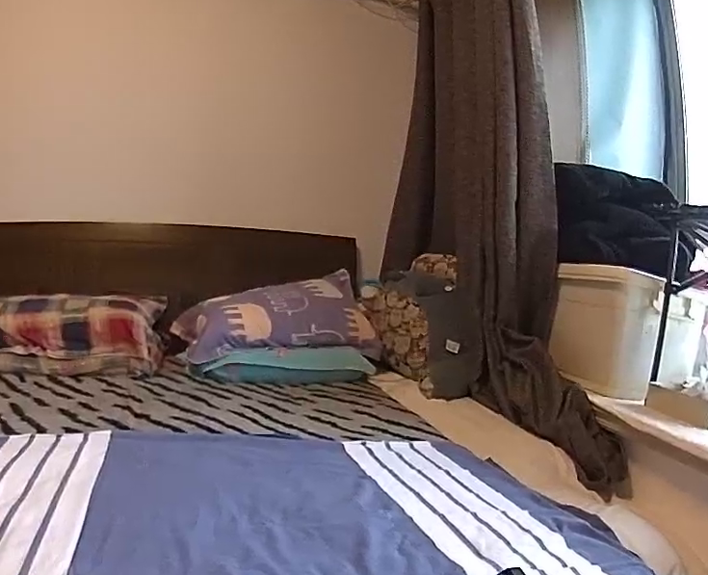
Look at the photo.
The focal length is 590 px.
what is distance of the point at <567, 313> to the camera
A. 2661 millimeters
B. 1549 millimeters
B.
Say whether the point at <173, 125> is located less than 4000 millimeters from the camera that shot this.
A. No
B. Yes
B.
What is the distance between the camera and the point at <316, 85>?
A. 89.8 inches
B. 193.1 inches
A.
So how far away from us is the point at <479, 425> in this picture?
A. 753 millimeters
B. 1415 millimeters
B.
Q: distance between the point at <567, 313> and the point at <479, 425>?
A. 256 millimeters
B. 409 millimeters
B.
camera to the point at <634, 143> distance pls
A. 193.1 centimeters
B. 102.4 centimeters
A.
